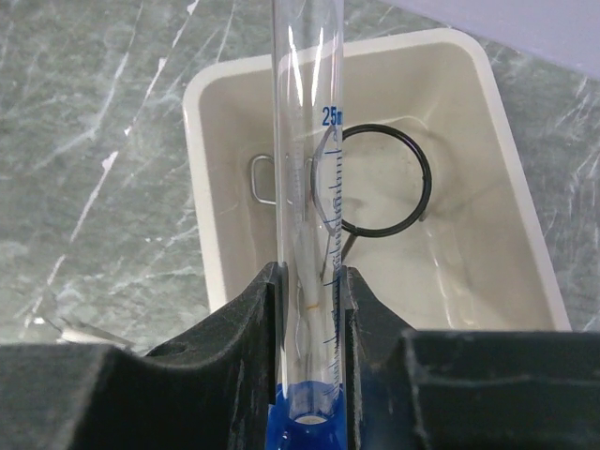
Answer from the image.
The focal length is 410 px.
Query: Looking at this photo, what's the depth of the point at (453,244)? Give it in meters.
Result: Close to 0.378 metres.
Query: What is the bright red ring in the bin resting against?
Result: The ring in the bin is black, not red.
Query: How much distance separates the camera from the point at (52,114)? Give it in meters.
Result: 0.438 metres.
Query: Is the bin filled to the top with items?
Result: No, it's mostly empty.
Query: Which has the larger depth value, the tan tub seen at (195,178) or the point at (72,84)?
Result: The point at (72,84) is further.
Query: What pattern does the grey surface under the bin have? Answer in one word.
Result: Marbled
